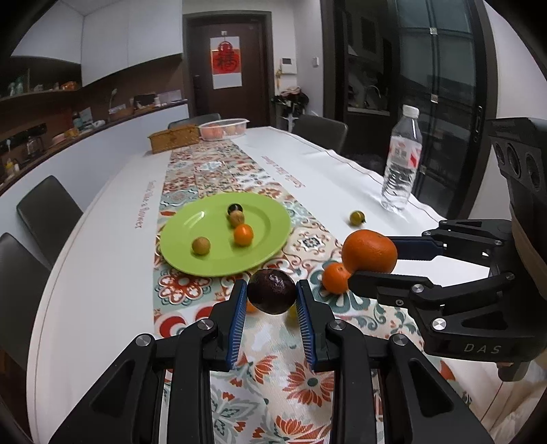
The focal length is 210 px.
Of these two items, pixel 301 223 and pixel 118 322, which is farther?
pixel 301 223

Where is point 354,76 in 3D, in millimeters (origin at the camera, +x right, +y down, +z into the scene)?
(1092, -2045, 2044)

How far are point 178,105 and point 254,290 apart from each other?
2.03m

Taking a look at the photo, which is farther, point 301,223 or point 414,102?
point 414,102

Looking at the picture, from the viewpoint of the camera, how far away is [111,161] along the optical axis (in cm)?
148.6

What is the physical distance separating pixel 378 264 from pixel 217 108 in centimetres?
248.3

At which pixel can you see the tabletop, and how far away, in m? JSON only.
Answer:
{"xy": [96, 290], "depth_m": 0.244}

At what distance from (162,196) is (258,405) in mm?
502

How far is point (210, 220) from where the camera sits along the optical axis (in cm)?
37.3

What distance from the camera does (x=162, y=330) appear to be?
206mm

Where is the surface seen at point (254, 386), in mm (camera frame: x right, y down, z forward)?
(-16, 147, 161)

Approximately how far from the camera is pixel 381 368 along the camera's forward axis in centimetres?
6.1

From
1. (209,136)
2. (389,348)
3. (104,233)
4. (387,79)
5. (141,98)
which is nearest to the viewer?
(389,348)

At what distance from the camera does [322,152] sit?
691mm

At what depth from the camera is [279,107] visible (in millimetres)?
2075

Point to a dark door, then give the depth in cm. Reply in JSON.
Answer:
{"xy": [227, 68], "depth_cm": 179.2}

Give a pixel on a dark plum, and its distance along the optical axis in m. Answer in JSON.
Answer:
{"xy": [272, 291], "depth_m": 0.110}

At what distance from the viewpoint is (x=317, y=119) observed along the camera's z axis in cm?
81.7

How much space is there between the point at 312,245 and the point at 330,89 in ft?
6.29

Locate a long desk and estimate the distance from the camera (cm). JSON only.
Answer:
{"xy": [103, 273], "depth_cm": 27.4}

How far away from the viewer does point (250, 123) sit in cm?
228.5
